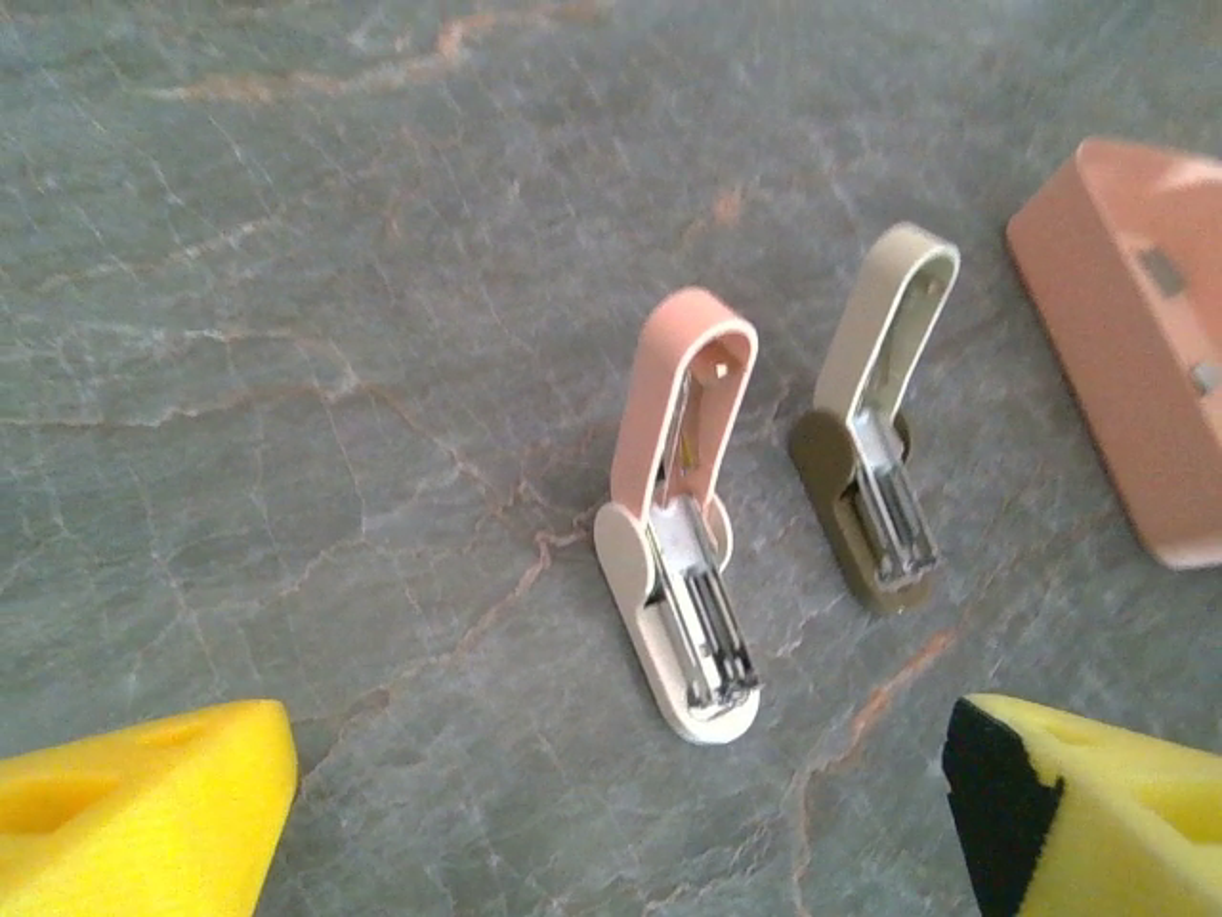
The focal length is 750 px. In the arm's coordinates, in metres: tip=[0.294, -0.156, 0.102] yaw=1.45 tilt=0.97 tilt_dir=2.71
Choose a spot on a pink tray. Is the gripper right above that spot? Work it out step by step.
Pink tray: pixel (1117, 383)
Spot straight below the gripper: (453, 779)
Error right in the picture ≈ 0.242 m
Error up in the picture ≈ 0.144 m
Picture right, in the arm's axes = (cos(yaw), sin(yaw)) = (cos(1.45), sin(1.45)) = (0.121, 0.993)
Picture up, in the arm's axes = (-sin(yaw), cos(yaw)) = (-0.993, 0.121)
Move = error right · picture right + error up · picture up = 0.242 · (0.121, 0.993) + 0.144 · (-0.993, 0.121) = (-0.114, 0.258) m
New position = tip + move = (0.294, -0.156) + (-0.114, 0.258) = (0.180, 0.102) m
Distance to move = √((-0.114)² + 0.258²) = 0.282 m
Lined up (within 0.02 m)? 0.282 ≥ 0.02, so no
